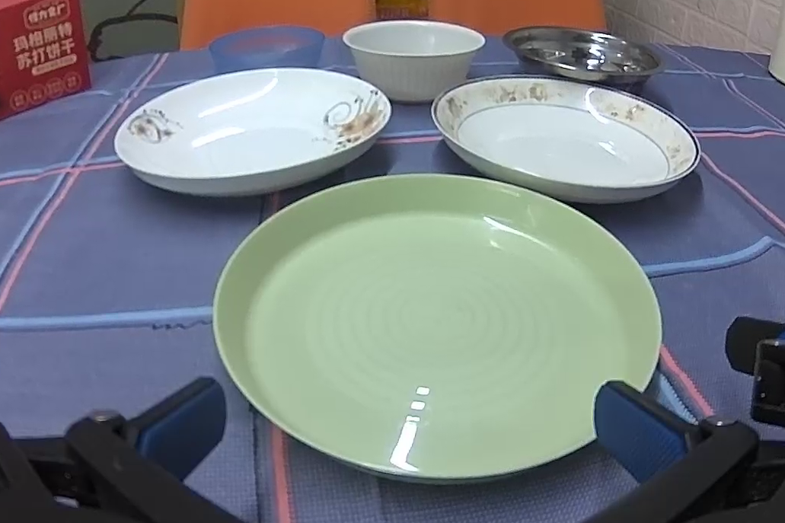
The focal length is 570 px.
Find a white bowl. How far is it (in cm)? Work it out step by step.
Position in the image: (413, 58)
Endpoints: (354, 60), (470, 60)
Apparent size = 470 − 354 = 116 px
Physical size ≈ 8.8 cm
Distance = focal length × physical size / apparent size = 570 × 8.8 / 116 = 43.2 cm
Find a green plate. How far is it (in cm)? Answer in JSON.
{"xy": [426, 326], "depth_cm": 23.0}
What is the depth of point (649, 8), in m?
1.08
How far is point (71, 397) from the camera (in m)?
0.18
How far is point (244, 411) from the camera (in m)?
0.19
